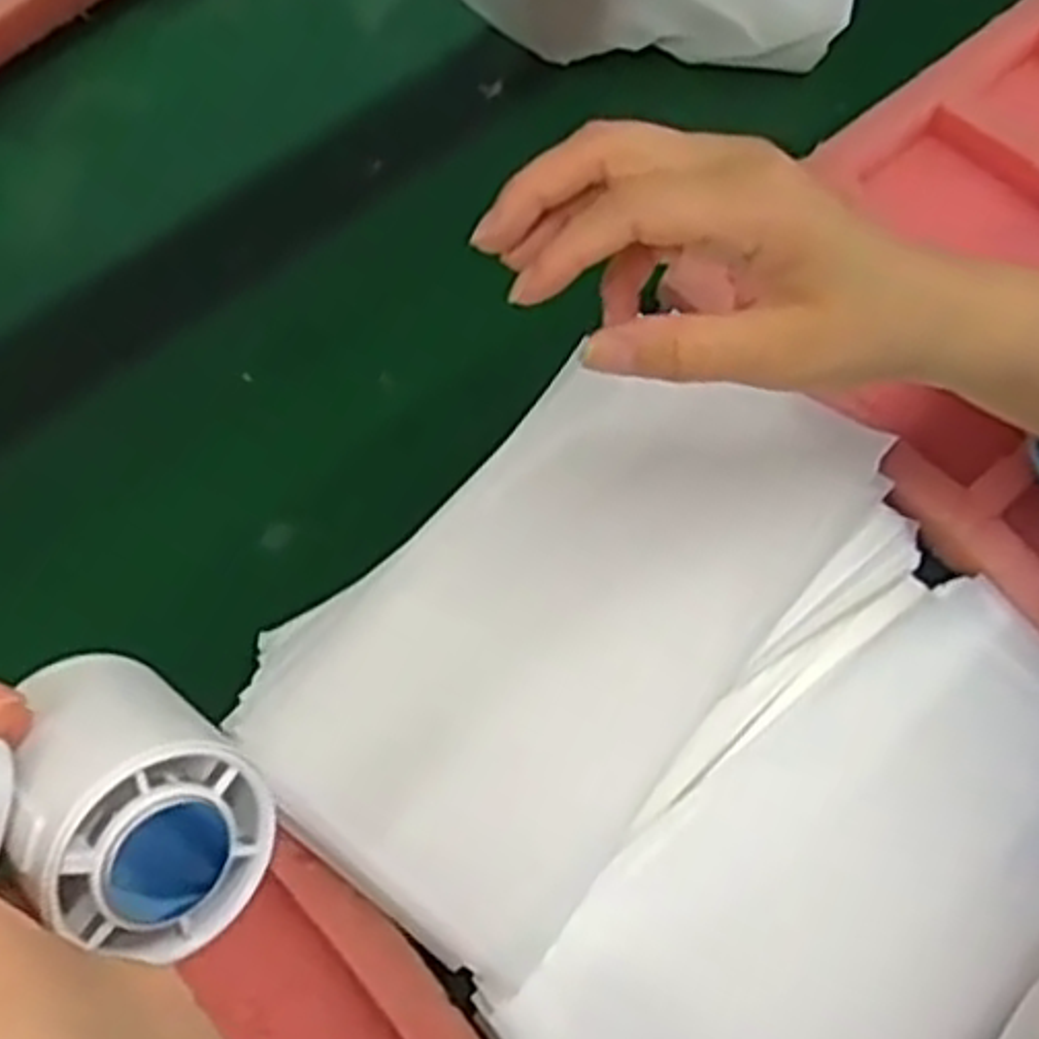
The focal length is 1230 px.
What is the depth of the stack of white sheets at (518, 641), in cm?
45.7
